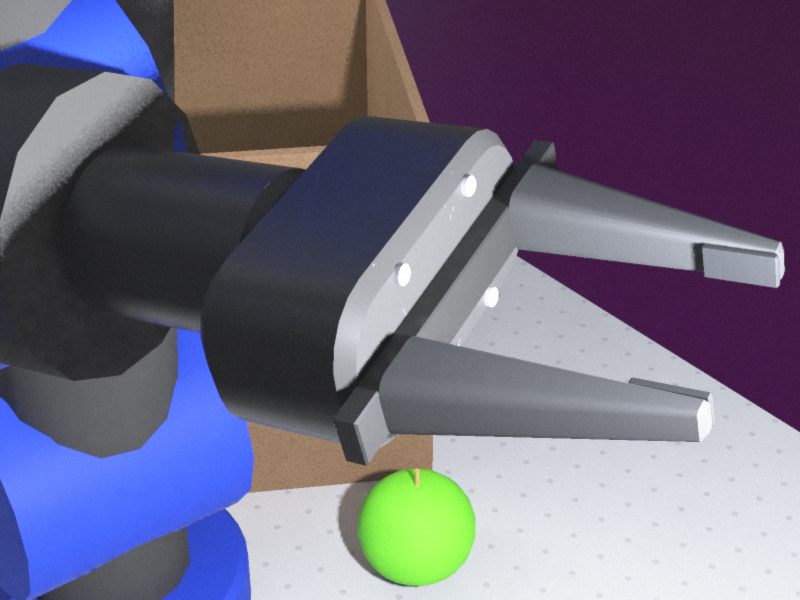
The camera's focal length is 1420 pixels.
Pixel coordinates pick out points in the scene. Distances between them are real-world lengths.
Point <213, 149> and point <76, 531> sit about 409 mm from each other.
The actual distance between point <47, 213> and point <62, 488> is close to 297 mm.
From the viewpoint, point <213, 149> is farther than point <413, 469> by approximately 223 mm.
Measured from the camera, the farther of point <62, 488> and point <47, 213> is point <62, 488>.
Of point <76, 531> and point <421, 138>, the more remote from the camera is point <76, 531>.
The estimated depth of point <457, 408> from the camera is 295 mm.
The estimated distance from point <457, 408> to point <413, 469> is 475 mm.
